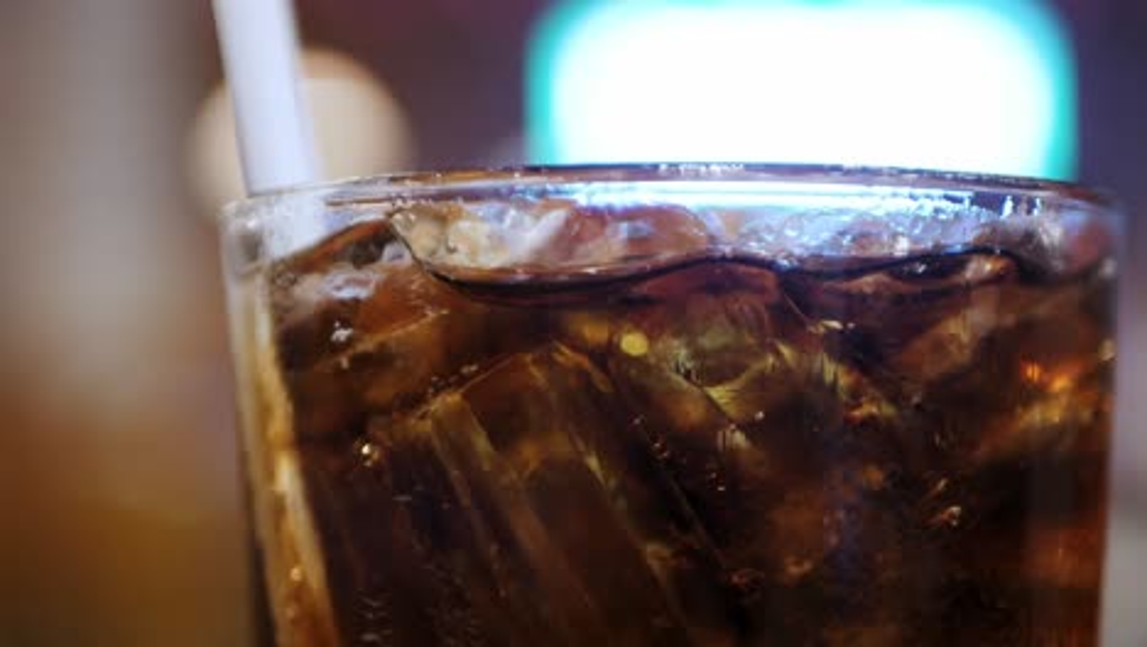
Physically, the glass rim is about 0.080 metres in length.
The camera sees the ice cube at column 547, row 234 at a depth of 0.180 metres.
